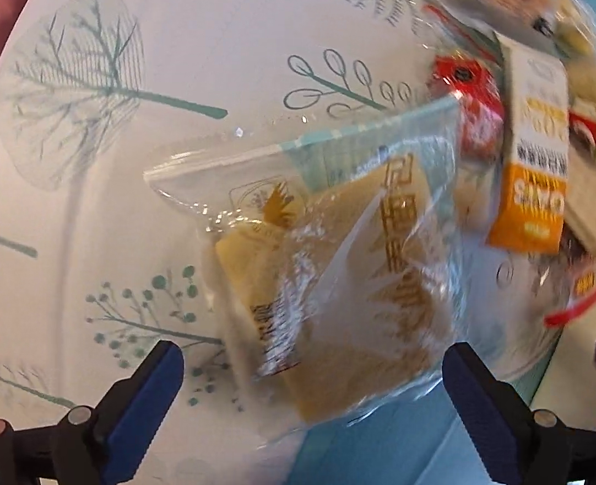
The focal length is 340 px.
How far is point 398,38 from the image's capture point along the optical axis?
0.174 meters

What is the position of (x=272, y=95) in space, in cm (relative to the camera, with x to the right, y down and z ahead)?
(-1.4, -7.7, 16.6)

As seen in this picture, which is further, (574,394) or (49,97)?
(574,394)

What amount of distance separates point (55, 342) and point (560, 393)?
377 millimetres

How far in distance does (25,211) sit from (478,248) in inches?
11.12

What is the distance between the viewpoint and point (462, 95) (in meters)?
0.160

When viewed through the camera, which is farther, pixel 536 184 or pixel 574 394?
pixel 574 394

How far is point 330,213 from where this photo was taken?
0.144 m

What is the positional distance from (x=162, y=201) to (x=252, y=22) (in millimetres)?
108

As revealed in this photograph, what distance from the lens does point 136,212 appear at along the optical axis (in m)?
0.161

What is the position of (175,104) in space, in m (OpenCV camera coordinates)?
(-0.063, -0.071, 0.157)

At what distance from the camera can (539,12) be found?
149mm

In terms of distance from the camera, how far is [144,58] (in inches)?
5.85

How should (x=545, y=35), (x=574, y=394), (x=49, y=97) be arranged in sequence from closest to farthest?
(x=49, y=97)
(x=545, y=35)
(x=574, y=394)

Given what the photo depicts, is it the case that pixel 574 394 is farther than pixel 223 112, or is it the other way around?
pixel 574 394

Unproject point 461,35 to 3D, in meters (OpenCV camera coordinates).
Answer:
(0.110, -0.143, 0.180)

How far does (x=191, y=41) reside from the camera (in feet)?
0.499

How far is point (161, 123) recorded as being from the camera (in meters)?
0.157

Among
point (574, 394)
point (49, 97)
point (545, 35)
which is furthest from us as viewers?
point (574, 394)

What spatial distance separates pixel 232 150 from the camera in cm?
16.2

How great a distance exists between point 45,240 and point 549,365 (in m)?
0.390

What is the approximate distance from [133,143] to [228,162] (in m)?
0.053

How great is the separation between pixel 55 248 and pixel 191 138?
0.321 feet
